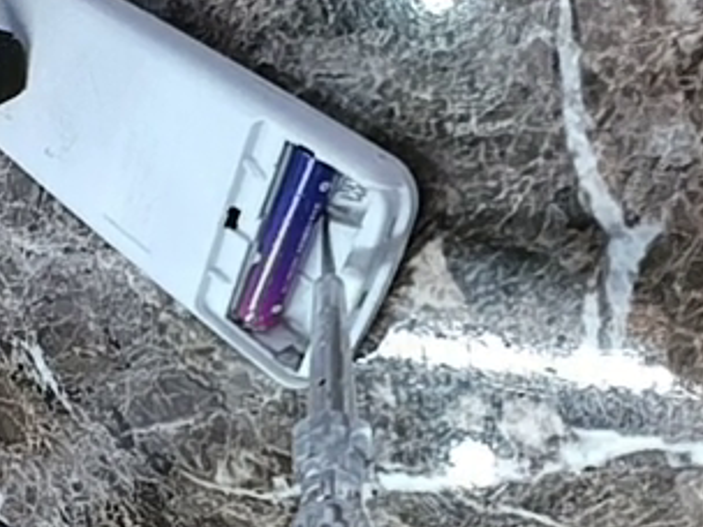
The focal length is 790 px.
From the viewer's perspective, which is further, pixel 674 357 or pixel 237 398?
pixel 237 398

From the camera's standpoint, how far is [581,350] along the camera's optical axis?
0.143 m

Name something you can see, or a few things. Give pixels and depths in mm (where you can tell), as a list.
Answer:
- slim clear plastic screwdriver [331, 474]
- small purple-blue cylindrical battery [283, 241]: 157 mm

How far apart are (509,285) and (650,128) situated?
4.1cm

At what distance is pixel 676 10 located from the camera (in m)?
0.119

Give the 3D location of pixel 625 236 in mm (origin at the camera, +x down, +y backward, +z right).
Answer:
(-5, -134, 48)

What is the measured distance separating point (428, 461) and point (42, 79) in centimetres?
13.2

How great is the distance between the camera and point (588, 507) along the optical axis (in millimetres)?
149

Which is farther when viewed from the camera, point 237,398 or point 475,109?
point 237,398

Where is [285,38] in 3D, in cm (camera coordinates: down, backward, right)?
(-4.8, -16.4, -1.4)

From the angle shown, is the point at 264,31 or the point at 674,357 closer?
the point at 674,357

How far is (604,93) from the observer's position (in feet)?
0.425

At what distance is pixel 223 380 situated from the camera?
7.87 inches

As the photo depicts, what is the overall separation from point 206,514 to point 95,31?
0.446 ft

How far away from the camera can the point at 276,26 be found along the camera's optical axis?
165mm

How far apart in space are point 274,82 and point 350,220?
1.54 inches

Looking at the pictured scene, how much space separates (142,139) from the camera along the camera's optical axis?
17.1cm

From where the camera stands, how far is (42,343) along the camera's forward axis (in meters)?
0.247
